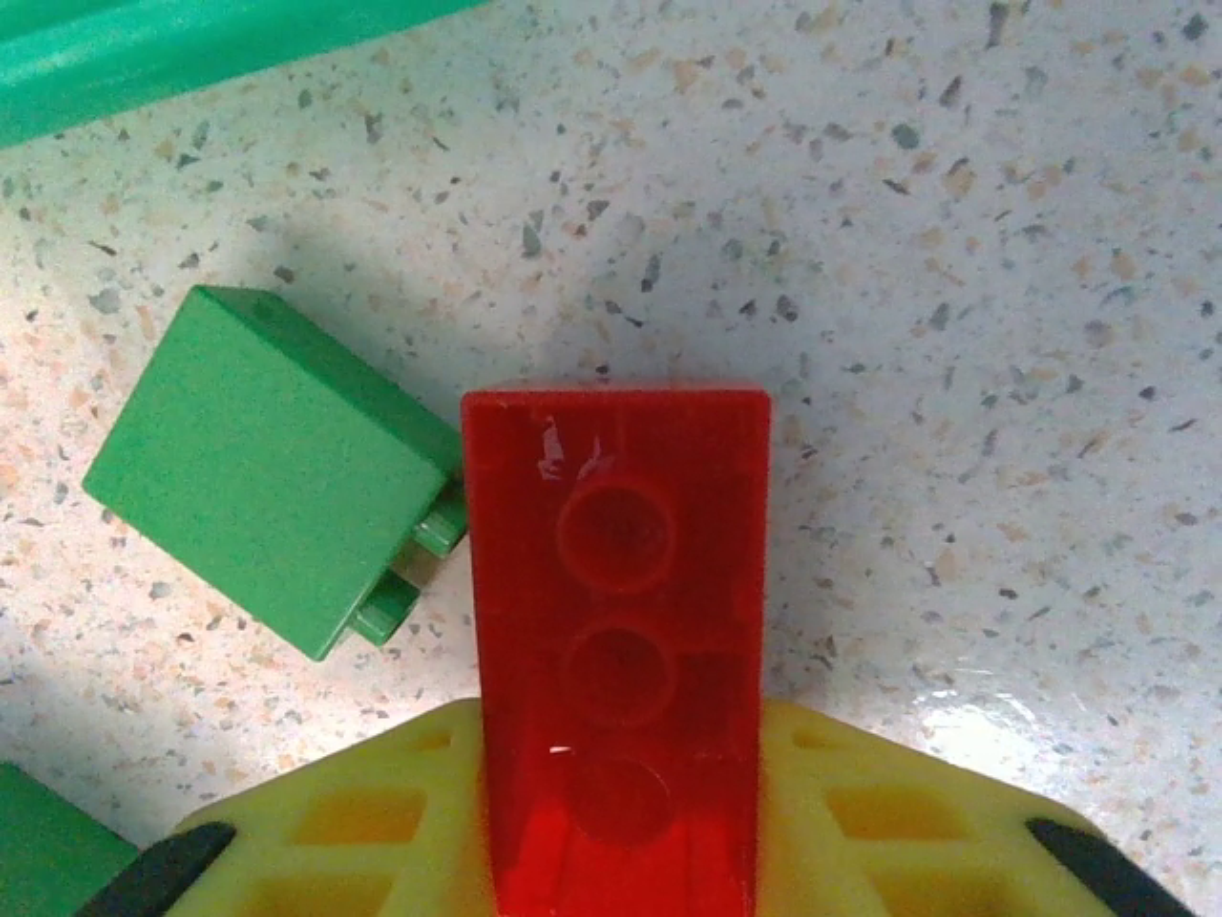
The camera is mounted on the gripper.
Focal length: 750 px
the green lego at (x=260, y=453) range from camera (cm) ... 9.1
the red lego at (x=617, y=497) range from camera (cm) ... 7.7
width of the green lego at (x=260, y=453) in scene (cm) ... 3.8
